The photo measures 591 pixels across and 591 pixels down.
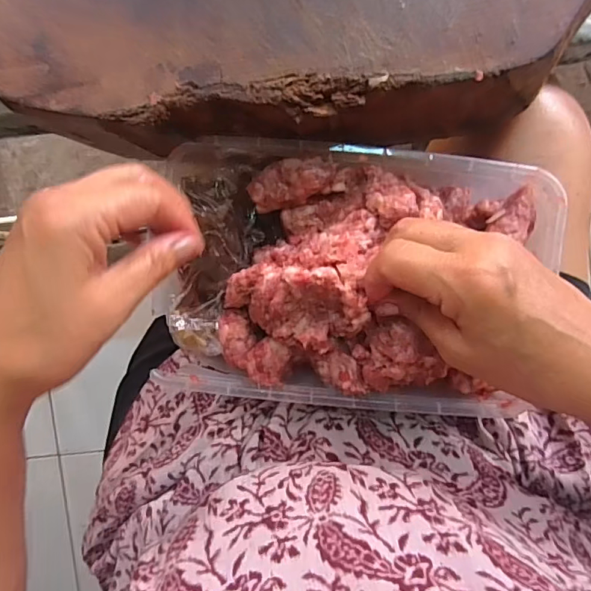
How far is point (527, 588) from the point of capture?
0.21 metres

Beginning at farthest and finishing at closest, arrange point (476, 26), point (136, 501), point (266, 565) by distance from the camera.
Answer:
point (136, 501)
point (476, 26)
point (266, 565)

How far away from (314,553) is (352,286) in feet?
0.45

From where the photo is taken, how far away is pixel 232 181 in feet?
1.05

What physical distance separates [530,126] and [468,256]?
20.0 cm

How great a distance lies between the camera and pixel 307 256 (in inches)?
11.69

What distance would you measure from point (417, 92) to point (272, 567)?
25.6 centimetres

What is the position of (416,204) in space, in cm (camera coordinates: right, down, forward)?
(7.4, -5.6, 29.2)

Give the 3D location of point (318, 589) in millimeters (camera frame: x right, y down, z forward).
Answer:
(10, 128, 208)

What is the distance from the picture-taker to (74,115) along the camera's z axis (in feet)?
0.89

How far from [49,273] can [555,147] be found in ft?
1.15

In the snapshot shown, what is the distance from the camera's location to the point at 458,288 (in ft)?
0.72

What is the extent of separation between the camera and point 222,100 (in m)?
0.27

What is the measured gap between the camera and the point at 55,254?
20.0 cm

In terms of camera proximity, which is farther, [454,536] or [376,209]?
[376,209]

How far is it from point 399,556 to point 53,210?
21.9cm

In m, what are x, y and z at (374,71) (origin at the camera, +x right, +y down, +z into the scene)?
(0.043, -0.123, 0.262)

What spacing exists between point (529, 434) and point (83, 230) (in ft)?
1.03

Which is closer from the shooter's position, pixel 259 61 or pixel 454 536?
pixel 454 536

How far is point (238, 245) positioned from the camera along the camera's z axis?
13.05 inches

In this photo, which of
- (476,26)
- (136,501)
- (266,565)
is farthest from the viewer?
(136,501)

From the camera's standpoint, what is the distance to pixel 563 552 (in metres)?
0.26

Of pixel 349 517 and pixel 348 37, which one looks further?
pixel 348 37
